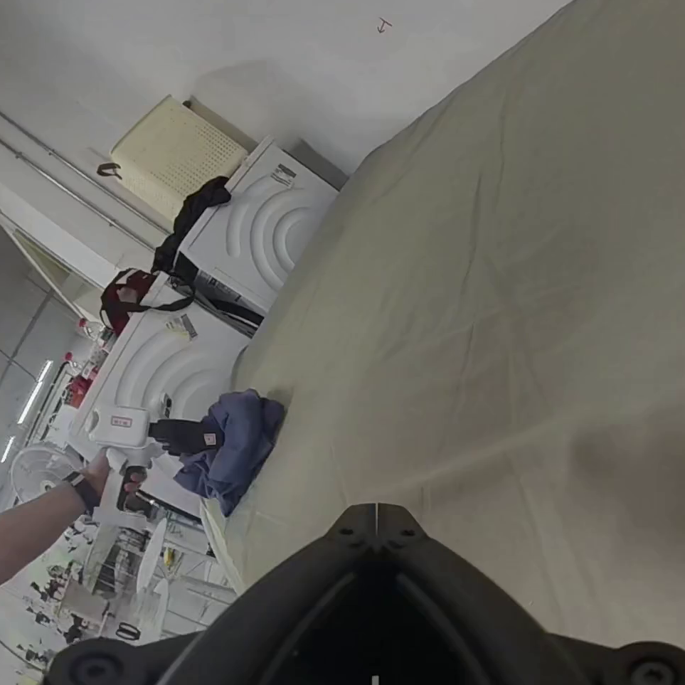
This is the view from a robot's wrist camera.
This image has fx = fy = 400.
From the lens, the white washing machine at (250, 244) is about 123.8 cm away.
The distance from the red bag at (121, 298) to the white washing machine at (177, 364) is 25.9 cm.
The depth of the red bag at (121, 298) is 101.9 cm.
